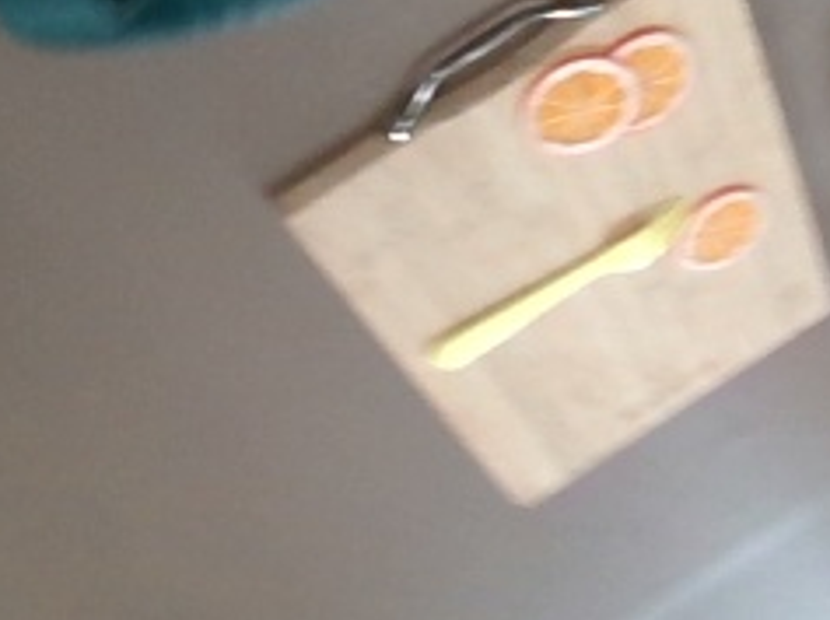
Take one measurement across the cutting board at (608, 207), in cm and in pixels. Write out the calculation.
True span ~ 24.2 cm
Edges: (387, 352), (777, 98)
Span in pixels = sqrt((777 - 387)**2 + (352 - 98)**2) = 465 px
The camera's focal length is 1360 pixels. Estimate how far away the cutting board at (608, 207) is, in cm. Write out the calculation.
Distance from the camera = focal length * true span / span in pixels = 1360 * 24.2 / 465 = 70.8 cm
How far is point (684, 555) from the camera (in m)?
1.04
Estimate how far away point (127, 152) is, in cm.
57.3
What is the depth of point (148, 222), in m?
0.60
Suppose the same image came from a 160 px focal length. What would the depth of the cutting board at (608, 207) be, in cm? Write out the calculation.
Distance from the camera = focal length * true span / span in pixels = 160 * 24.2 / 465 = 8.3 cm
